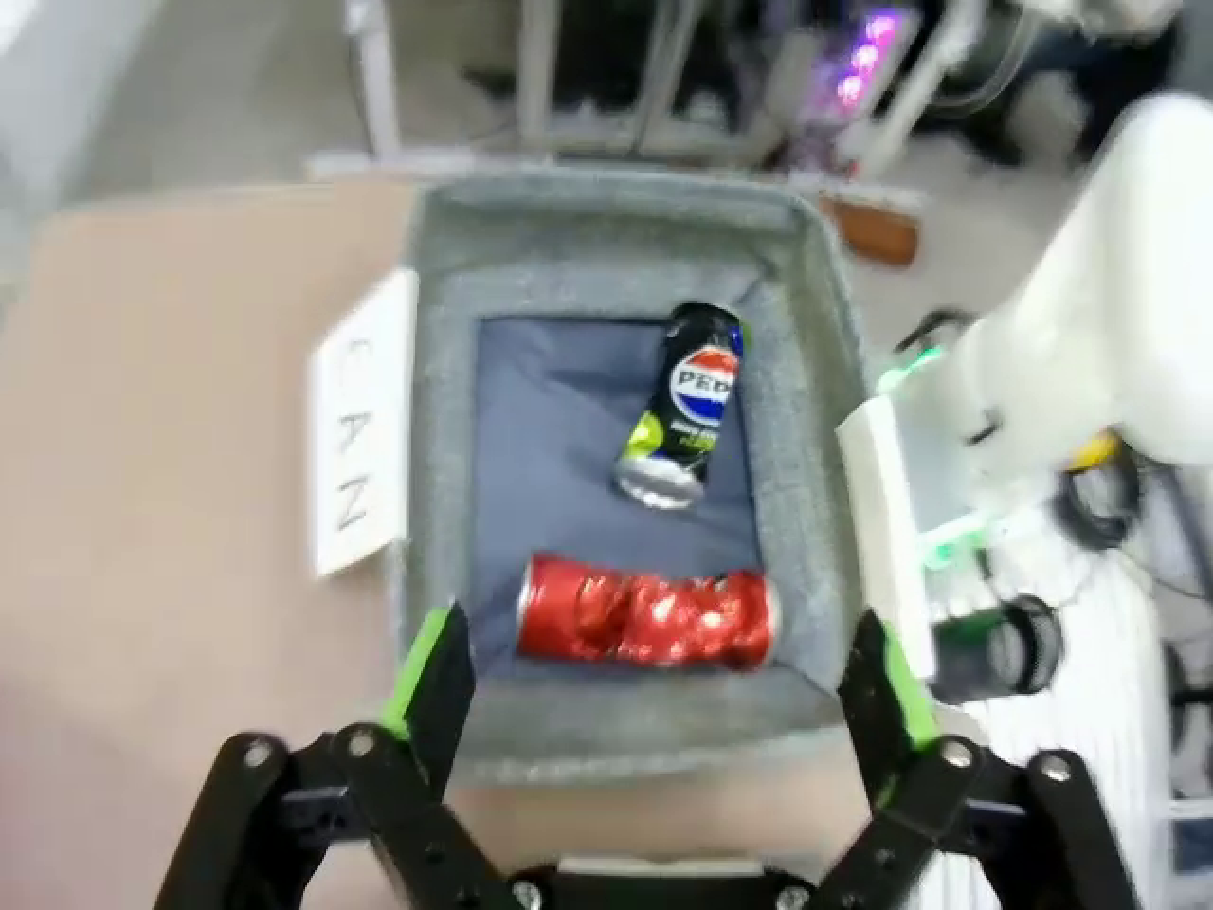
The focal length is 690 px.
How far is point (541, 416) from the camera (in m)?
0.389
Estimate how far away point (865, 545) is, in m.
0.314
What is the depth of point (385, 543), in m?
0.258
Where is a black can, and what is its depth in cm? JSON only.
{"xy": [664, 463], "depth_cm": 34.3}
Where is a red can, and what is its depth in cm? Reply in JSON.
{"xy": [582, 611], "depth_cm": 31.4}
